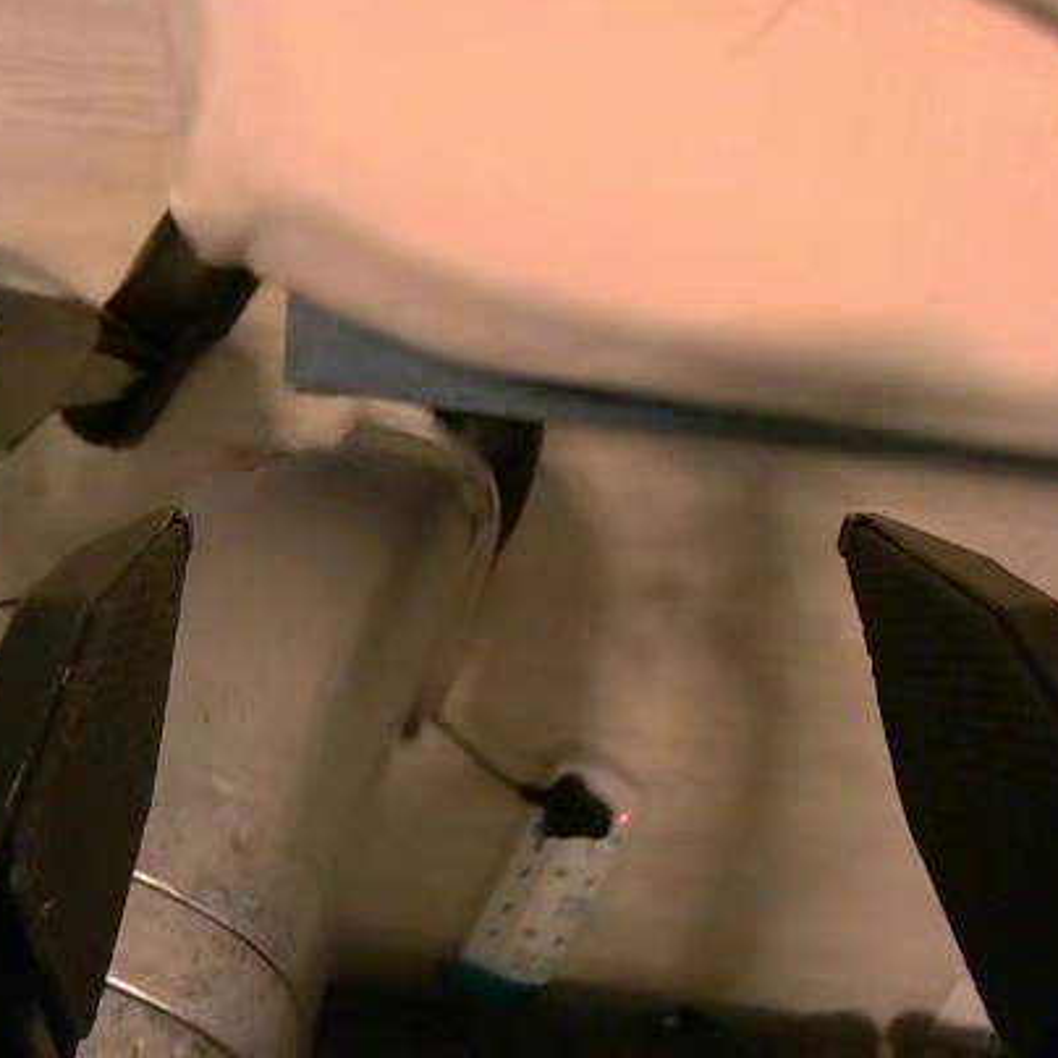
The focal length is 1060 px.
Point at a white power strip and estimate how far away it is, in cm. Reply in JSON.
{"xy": [553, 875], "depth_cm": 66.4}
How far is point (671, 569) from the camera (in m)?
0.63
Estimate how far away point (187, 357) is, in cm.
61.1
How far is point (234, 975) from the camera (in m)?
0.14
